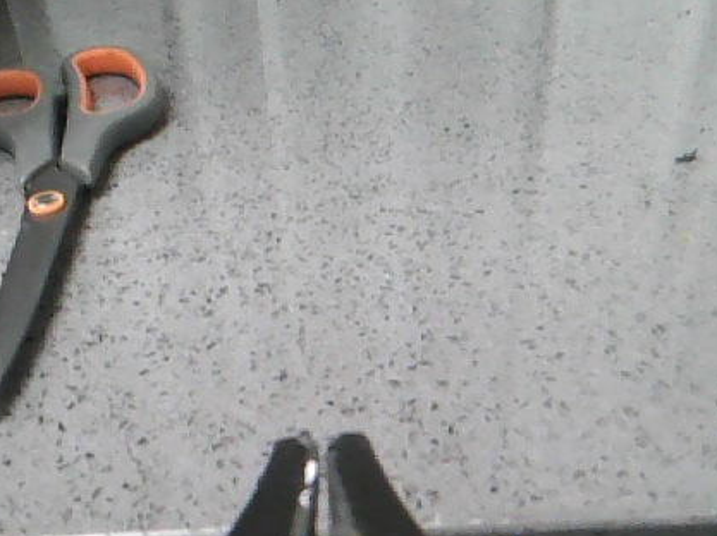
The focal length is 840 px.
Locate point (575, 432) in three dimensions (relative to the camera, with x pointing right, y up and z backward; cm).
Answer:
(4.6, -3.5, -18.4)

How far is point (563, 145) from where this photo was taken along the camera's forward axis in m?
0.289

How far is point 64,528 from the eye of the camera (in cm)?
16.5

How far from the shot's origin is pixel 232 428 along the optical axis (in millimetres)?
186

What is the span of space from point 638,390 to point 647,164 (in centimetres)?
10.8

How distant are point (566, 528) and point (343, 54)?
24.8cm

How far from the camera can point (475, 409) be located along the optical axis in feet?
0.621

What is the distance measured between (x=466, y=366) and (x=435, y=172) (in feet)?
0.307

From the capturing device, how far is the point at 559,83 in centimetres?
33.1

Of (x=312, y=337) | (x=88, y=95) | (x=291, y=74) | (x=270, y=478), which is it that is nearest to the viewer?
(x=270, y=478)

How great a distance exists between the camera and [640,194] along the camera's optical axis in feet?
0.858

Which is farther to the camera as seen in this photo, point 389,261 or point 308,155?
point 308,155

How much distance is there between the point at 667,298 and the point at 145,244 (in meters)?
0.145

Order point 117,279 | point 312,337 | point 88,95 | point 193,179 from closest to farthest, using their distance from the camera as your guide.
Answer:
point 312,337 → point 117,279 → point 193,179 → point 88,95

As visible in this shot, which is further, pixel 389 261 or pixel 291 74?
pixel 291 74

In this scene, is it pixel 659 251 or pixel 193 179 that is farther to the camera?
pixel 193 179

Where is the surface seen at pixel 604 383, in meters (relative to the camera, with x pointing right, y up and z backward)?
(0.056, -0.026, -0.195)

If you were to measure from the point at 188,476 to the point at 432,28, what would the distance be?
0.879ft

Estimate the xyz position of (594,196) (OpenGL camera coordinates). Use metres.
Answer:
(0.072, 0.022, -0.261)

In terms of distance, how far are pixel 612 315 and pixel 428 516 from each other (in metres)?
0.079

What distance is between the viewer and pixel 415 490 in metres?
0.171

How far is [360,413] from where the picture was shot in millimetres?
189

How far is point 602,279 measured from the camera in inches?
8.94
